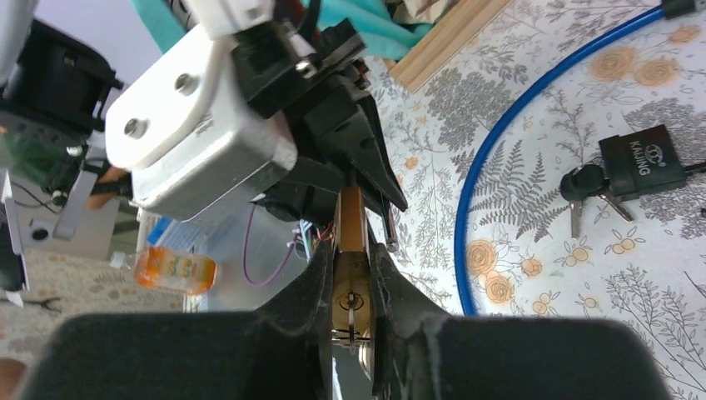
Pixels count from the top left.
Between the keyhole at (353, 297) and the spot at pixel (444, 236), the greater distance from the camera belongs to the spot at pixel (444, 236).
The depth of the spot at pixel (67, 277) is 1957 mm.
The keyhole at (353, 297) and the spot at pixel (95, 226) sit about 2794 mm from each other.
Comparing the spot at pixel (385, 17) and the spot at pixel (602, 196), the smaller distance from the camera belongs to the spot at pixel (602, 196).
Along the camera's viewing axis, the spot at pixel (155, 247) is 743 mm out.
